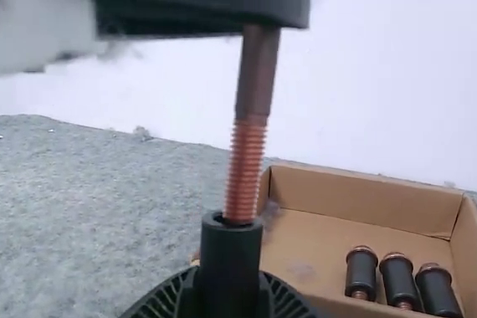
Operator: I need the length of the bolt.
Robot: I'd put the bolt at 5.5 centimeters.
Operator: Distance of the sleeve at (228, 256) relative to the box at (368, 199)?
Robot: approx 24.2 centimeters
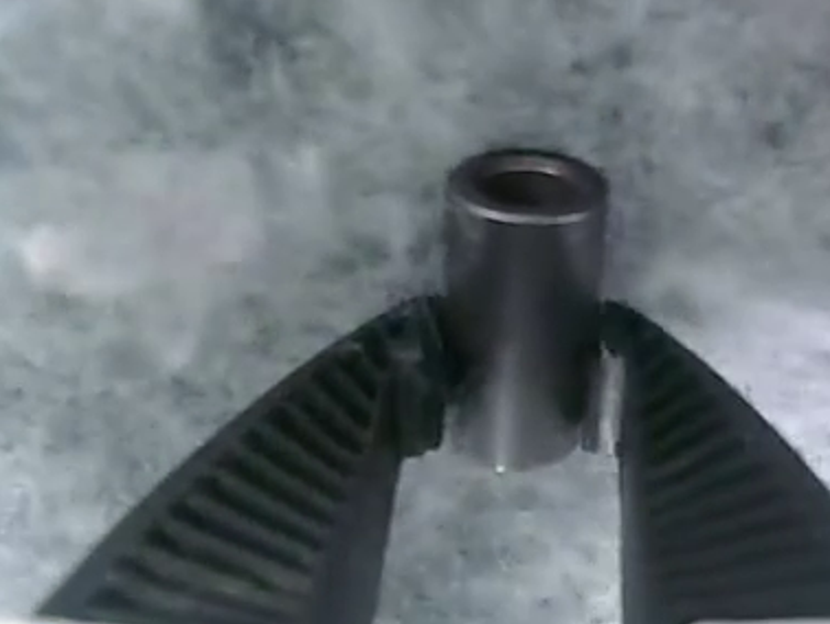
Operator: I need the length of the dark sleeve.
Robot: I'd put the dark sleeve at 4.0 centimeters.
